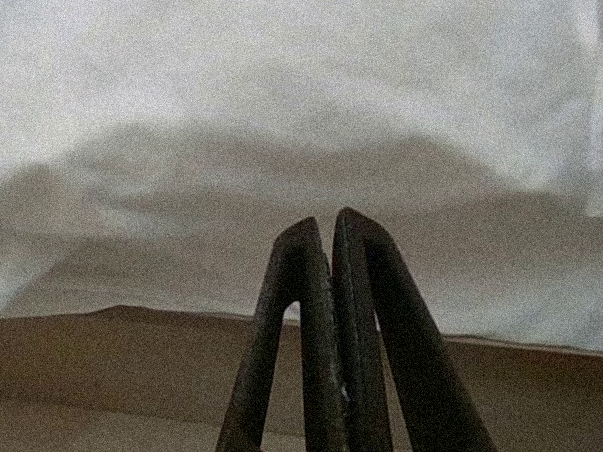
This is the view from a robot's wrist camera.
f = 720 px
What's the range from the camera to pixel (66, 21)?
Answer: 38.9 cm.
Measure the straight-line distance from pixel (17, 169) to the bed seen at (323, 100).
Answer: 17.9 cm.
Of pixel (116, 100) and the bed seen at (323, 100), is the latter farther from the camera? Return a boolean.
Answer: False
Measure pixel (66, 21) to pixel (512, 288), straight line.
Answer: 34.2 cm.
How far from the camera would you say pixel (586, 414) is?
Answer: 68.6 cm.
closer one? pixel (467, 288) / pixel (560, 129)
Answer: Pixel (560, 129).
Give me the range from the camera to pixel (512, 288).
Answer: 51.6 cm.
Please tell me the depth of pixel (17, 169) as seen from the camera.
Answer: 37.3 cm.
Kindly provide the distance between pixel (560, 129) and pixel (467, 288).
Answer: 19.4 cm.
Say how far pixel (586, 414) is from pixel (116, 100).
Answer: 54.4 cm.
